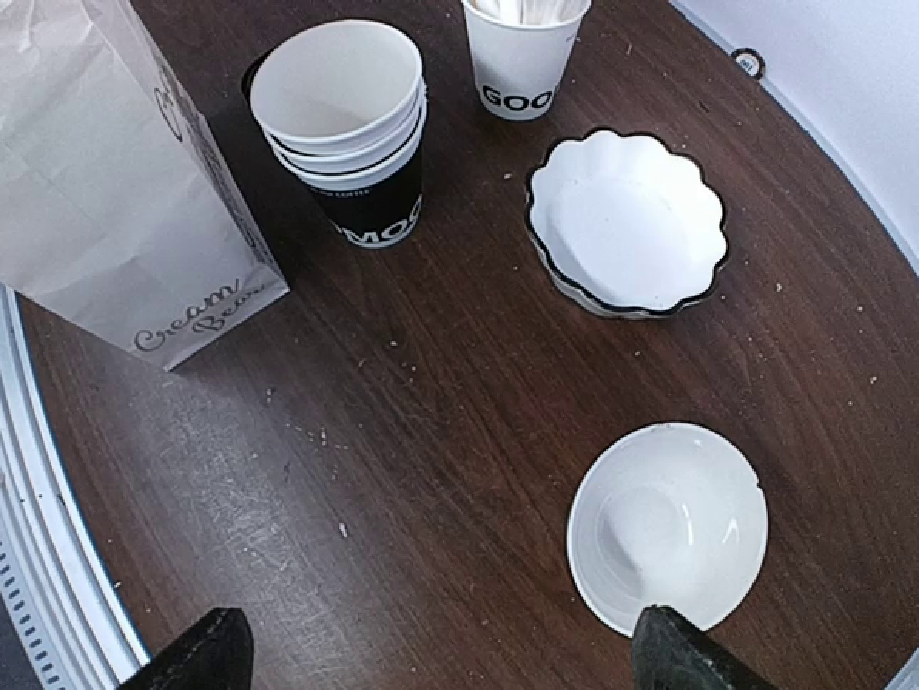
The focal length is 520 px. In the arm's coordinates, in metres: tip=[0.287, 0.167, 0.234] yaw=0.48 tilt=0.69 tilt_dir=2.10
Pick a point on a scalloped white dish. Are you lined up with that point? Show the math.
Scalloped white dish: pixel (626, 216)
Going straight down, the gripper lands at: (457, 555)
Offset right in the picture ≈ 0.127 m
Offset up in the picture ≈ 0.222 m
Picture right, in the arm's axes = (cos(yaw), sin(yaw)) = (cos(0.48), sin(0.48)) = (0.887, 0.462)
Picture up, in the arm's axes = (-sin(yaw), cos(yaw)) = (-0.462, 0.887)
Move = offset right * picture right + offset up * picture up = 0.127 * (0.887, 0.462) + 0.222 * (-0.462, 0.887) = (0.010, 0.256) m
New position = tip + move = (0.287, 0.167) + (0.010, 0.256) = (0.297, 0.423) m
Distance to move = sqrt(0.010^2 + 0.256^2) = 0.256 m
Lined up (within 0.02 m)? 0.256 >= 0.02, so no
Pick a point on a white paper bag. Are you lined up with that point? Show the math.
White paper bag: pixel (84, 189)
Going straight down, the gripper lands at: (457, 555)
Offset right in the picture ≈ -0.147 m
Offset up in the picture ≈ 0.148 m
Picture right, in the arm's axes = (cos(yaw), sin(yaw)) = (cos(0.48), sin(0.48)) = (0.887, 0.462)
Picture up, in the arm's axes = (-sin(yaw), cos(yaw)) = (-0.462, 0.887)
Move = offset right * picture right + offset up * picture up = -0.147 * (0.887, 0.462) + 0.148 * (-0.462, 0.887) = (-0.199, 0.063) m
New position = tip + move = (0.287, 0.167) + (-0.199, 0.063) = (0.088, 0.230) m
Distance to move = sqrt((-0.199)^2 + 0.063^2) = 0.209 m
Lined up (within 0.02 m)? 0.209 >= 0.02, so no
